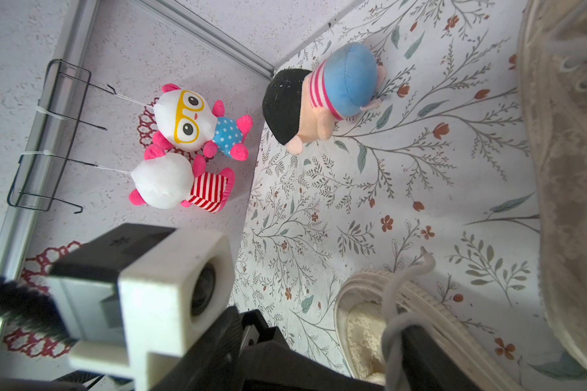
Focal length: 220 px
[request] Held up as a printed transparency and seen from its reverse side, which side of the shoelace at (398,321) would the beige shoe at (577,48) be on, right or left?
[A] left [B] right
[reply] A
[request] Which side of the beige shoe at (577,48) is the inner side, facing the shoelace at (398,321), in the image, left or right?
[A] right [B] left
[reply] B
